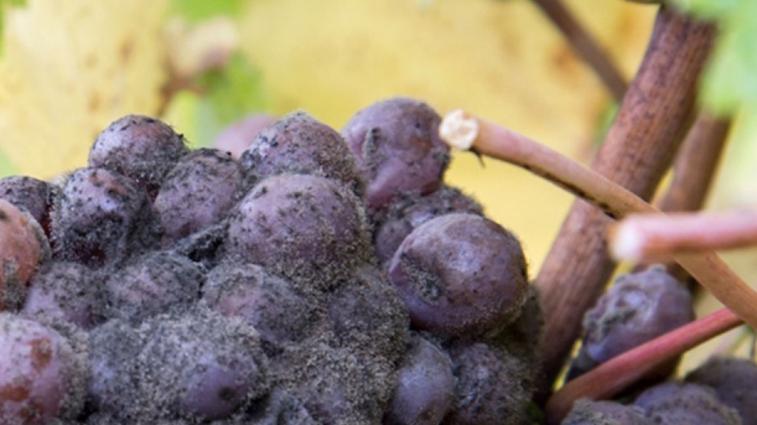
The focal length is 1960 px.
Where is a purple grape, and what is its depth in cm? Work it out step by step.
Location: (301, 229)
Opposite edges: (231, 216), (369, 244)
Size in the image = sqrt((369 - 231)^2 + (244 - 216)^2) = 141 px
Physical size: about 1.4 cm
Distance from the camera = focal length * physical size / size in the image = 1960 * 1.4 / 141 = 19.5 cm
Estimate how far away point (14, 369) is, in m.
0.18
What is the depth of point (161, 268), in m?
0.20
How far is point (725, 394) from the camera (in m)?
0.22
